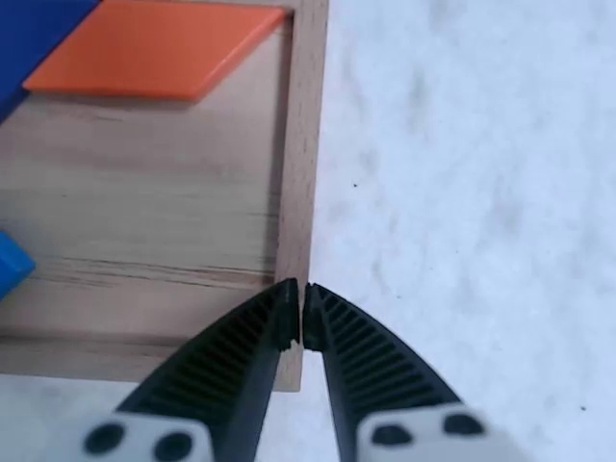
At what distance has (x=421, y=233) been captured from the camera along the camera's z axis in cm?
13.6

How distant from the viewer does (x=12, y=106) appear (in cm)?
12.4

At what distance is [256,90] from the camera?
12.8cm

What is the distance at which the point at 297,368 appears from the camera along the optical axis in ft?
0.43

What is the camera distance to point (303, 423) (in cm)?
14.4

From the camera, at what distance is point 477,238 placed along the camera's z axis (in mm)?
136

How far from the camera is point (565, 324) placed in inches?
5.53

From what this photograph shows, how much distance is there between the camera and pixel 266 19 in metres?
0.12

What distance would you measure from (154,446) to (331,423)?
8.2cm

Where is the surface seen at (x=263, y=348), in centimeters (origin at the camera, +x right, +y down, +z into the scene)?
(-1.3, 2.7, 9.9)

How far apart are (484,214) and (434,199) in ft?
0.05

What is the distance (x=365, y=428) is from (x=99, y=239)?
0.10m

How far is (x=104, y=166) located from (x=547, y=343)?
0.15 m

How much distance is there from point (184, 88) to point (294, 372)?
8.8 cm

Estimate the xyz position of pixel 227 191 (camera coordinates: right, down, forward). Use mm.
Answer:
(-28, -12, 132)

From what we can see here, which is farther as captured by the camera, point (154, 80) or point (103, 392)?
point (103, 392)

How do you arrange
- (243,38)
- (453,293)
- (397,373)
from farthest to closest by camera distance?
(453,293)
(243,38)
(397,373)

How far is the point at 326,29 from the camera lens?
0.396 feet

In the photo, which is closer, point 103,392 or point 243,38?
point 243,38

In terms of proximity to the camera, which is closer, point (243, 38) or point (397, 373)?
point (397, 373)

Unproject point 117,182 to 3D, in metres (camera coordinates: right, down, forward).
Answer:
(-0.060, -0.015, 0.131)

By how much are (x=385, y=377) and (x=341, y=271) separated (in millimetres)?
51

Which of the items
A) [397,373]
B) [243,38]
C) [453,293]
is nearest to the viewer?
[397,373]
